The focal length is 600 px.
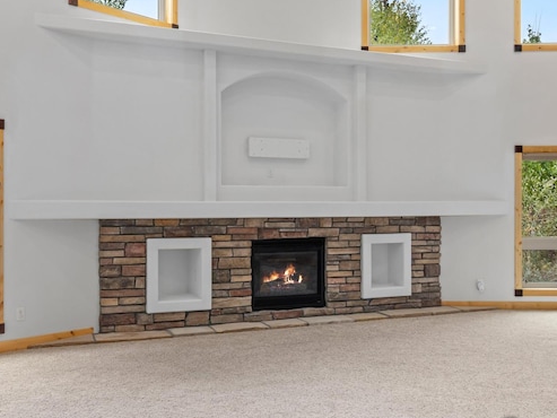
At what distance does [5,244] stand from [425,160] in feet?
16.0

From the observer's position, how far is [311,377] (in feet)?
14.8

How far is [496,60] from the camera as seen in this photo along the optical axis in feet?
24.6

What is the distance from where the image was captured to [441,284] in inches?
297

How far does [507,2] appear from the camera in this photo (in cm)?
744

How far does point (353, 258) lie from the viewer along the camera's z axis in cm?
707

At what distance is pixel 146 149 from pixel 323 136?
223cm

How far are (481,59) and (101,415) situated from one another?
612 centimetres

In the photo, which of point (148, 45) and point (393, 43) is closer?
point (148, 45)

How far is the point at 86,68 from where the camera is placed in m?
5.79

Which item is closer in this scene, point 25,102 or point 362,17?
point 25,102

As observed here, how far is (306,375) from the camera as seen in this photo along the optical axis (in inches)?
180

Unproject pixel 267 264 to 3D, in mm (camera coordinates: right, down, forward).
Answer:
(-129, 635, 6814)

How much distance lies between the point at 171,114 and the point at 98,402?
10.6ft

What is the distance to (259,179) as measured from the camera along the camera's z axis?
6877mm

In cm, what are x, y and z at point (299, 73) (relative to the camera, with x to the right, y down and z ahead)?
(25, -154, 679)

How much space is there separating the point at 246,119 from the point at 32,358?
11.1 ft

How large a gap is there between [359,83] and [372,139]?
0.70 m

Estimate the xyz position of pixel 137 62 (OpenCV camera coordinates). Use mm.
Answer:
(-1444, -1496, 6043)

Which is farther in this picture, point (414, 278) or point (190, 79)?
point (414, 278)

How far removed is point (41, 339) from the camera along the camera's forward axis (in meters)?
5.55
